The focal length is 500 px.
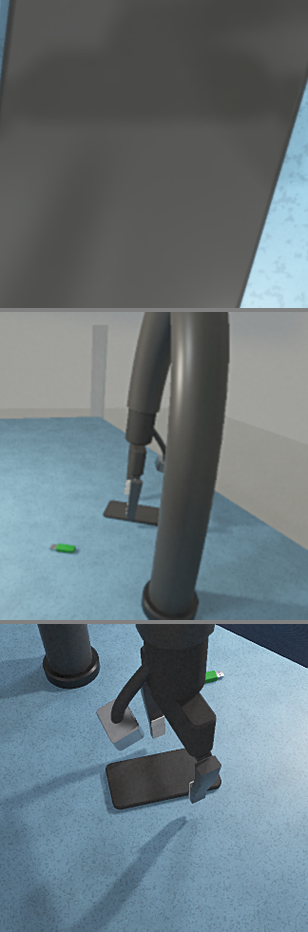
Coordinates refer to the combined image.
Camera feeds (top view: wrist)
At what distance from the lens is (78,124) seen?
0.401 feet

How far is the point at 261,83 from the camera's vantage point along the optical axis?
4.63 inches

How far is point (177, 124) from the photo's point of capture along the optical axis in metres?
0.122

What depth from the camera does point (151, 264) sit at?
135 mm

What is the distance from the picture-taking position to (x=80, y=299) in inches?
5.50

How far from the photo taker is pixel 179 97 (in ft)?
0.391

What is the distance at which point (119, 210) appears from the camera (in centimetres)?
13.0

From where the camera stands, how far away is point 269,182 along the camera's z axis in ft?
0.415
